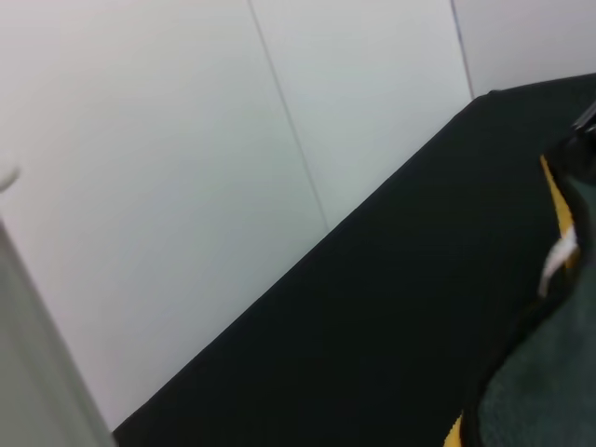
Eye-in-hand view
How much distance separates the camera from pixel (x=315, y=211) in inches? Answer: 21.0 inches from the camera.
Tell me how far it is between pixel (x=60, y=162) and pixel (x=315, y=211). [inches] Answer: 9.5 inches
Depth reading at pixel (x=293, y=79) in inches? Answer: Depth: 20.1 inches.
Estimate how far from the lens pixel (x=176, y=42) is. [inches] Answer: It's roughly 16.6 inches from the lens.
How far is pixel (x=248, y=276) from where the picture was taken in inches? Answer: About 18.9 inches.
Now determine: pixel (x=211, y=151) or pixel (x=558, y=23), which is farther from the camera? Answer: Pixel (x=558, y=23), it's more distant.
